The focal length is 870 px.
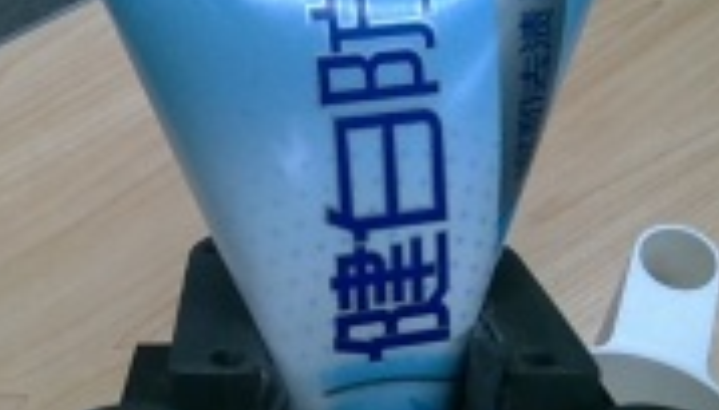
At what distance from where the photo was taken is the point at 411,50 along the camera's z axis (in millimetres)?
76

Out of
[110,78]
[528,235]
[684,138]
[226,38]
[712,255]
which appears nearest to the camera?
[226,38]

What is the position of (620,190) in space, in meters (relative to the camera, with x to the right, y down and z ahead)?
(0.106, -0.005, 0.376)

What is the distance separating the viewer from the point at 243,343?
8.1 centimetres

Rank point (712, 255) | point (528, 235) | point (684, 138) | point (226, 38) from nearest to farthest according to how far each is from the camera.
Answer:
point (226, 38), point (712, 255), point (528, 235), point (684, 138)

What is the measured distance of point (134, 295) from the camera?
34.3cm

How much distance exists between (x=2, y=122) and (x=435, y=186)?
0.37m

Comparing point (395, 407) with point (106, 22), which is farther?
point (106, 22)

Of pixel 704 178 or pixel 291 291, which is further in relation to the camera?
pixel 704 178

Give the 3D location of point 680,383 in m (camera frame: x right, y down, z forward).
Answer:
(0.077, 0.043, 0.218)

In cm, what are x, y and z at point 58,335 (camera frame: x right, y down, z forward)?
(-12.0, 5.2, 33.2)

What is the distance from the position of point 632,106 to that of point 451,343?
343 mm

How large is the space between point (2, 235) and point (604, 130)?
0.27 meters

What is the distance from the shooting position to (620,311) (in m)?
0.23

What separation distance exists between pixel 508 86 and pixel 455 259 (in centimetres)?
1.6

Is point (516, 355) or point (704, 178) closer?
point (516, 355)

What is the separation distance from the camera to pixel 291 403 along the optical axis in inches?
3.33

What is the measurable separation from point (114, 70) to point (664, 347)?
0.977 ft

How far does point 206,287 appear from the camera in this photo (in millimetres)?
91

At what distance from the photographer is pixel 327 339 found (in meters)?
0.08

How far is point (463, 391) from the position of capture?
0.09 metres

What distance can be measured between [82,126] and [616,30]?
0.845ft

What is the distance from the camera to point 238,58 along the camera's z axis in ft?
0.24
